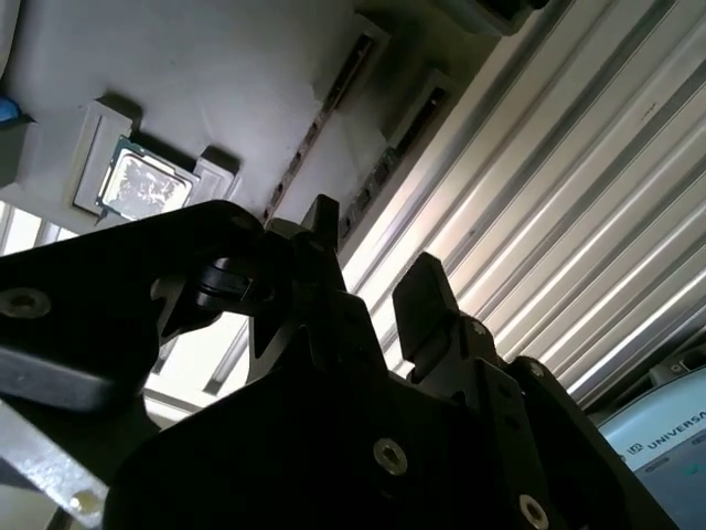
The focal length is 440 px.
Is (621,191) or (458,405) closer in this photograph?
(458,405)

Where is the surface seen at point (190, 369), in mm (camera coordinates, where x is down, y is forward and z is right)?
(67, 277, -103)

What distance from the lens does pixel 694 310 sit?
279 mm

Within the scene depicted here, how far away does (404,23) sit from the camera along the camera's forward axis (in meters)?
0.182

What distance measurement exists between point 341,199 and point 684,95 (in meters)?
0.175

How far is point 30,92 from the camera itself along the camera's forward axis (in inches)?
7.29

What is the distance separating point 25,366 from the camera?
0.059 metres

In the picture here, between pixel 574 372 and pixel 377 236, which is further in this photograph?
pixel 574 372

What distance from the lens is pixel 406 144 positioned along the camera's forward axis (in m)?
0.187

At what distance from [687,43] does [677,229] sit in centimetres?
10.0

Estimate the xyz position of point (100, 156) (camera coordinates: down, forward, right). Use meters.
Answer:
(-0.048, 0.192, -0.112)

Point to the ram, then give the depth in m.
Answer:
(388,166), 0.199 m

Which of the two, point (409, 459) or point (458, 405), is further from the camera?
point (458, 405)

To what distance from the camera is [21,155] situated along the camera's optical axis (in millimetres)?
197

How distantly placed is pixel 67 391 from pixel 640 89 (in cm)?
25.3

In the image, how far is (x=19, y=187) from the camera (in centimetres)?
20.5

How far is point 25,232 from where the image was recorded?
22.3 centimetres
